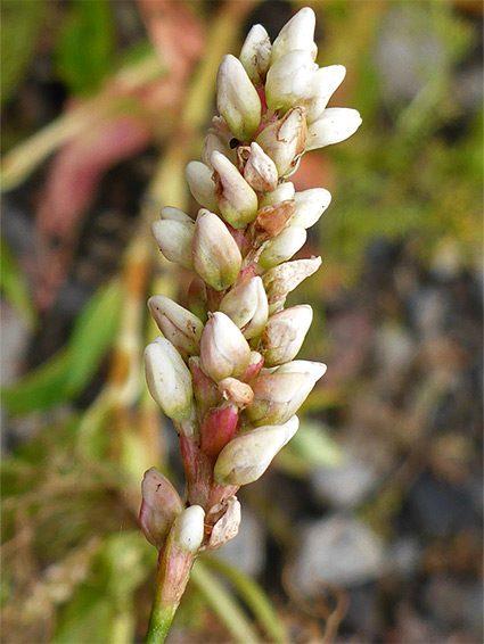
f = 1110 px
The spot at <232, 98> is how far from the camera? Roughly 4.3 cm.
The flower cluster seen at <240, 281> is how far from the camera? Roughly 4.3 cm.
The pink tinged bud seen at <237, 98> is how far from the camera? Roughly 4.3 cm.
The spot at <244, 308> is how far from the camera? Roughly 4.2 cm.
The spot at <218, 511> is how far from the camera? Roughly 4.3 cm.
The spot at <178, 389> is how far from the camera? Roughly 4.3 cm.
